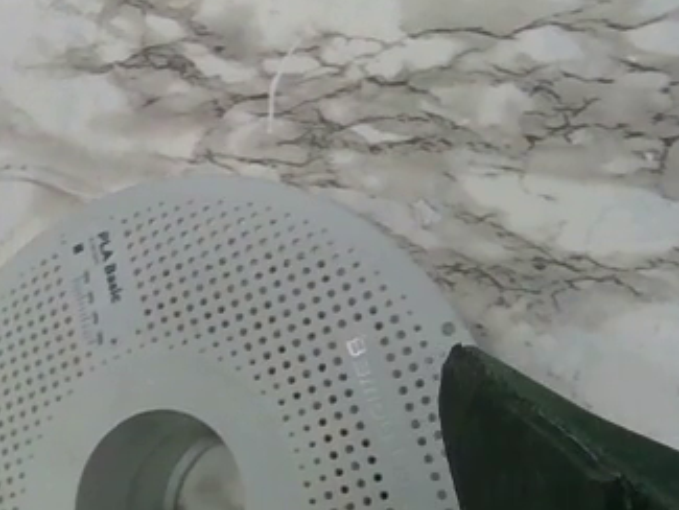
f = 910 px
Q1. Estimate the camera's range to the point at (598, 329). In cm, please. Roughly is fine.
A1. 29 centimeters

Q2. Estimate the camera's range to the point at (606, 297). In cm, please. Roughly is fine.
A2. 30 centimeters

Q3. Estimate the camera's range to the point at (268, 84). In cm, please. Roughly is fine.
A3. 36 centimeters

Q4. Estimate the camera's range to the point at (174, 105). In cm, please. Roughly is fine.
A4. 37 centimeters

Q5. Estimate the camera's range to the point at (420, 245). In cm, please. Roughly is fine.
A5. 32 centimeters

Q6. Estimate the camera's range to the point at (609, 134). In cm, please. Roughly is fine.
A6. 31 centimeters

